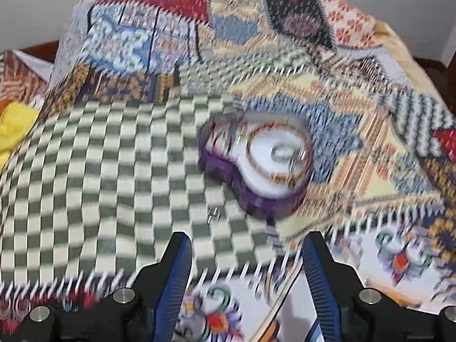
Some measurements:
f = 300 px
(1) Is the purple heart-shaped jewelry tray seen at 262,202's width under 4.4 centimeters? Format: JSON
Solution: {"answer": false}
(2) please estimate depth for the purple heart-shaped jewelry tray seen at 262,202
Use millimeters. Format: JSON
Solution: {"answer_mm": 221}
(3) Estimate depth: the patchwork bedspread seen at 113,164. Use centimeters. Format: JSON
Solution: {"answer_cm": 23.8}
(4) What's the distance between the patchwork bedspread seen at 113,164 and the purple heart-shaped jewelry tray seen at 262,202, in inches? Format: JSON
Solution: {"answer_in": 5.2}
